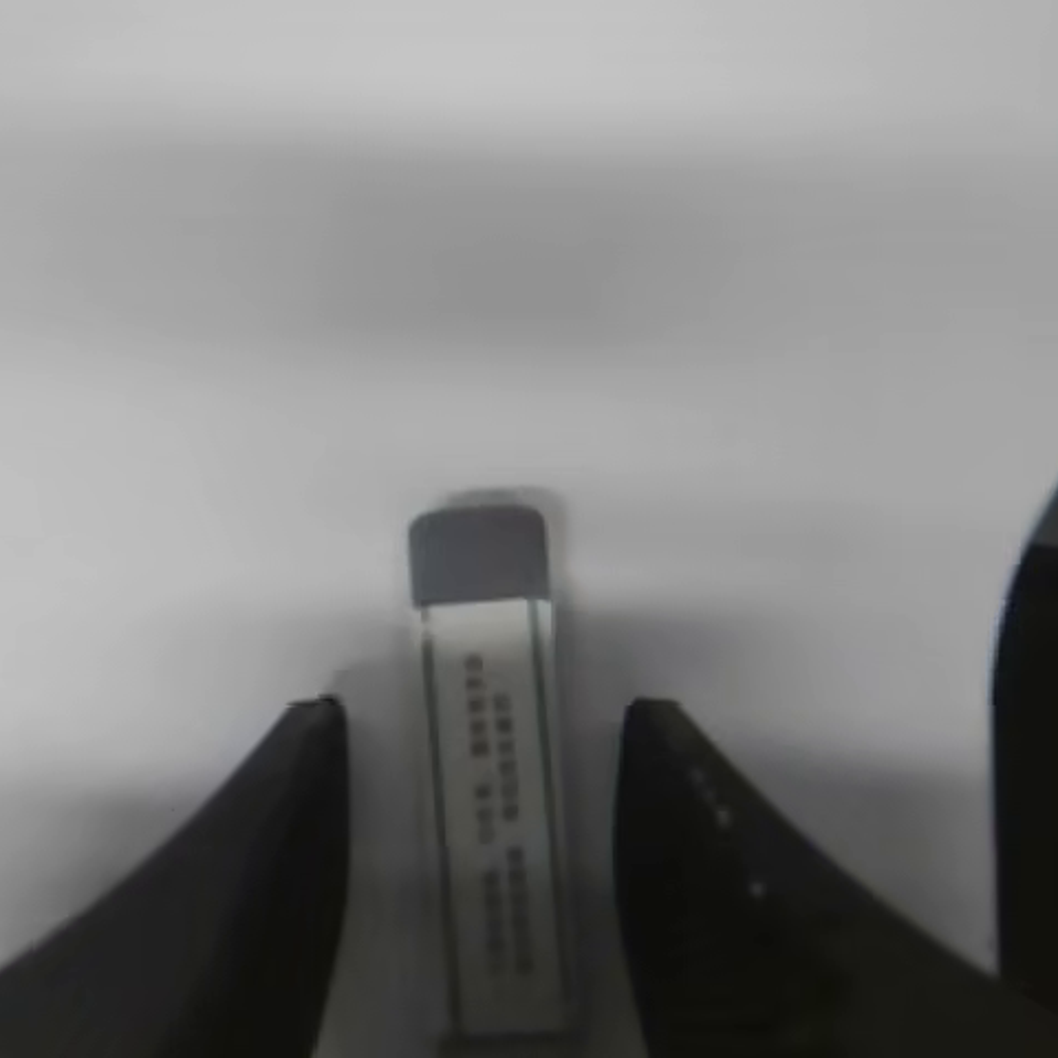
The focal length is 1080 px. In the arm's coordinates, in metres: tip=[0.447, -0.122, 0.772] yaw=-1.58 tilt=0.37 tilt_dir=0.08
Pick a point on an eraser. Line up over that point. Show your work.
Eraser: pixel (490, 772)
Where the gripper would land: (476, 775)
Error right in the image ≈ 0.001 m
Error up in the image ≈ 0.001 m
Image right, in the arm's axes = (cos(yaw), sin(yaw)) = (cos(-1.58), sin(-1.58)) = (-0.009, -1.000)
Image up, in the arm's axes = (-sin(yaw), cos(yaw)) = (1.000, -0.009)
Move = error right · image right + error up · image up = 0.001 · (-0.009, -1.000) + 0.001 · (1.000, -0.009) = (0.001, -0.001) m
Target = tip + move = (0.447, -0.122) + (0.001, -0.001) = (0.448, -0.123) m
Distance to move = √(0.001² + (-0.001)²) = 0.001 m
Lined up to begin with (within 0.02 m)? 0.001 < 0.02, so yes
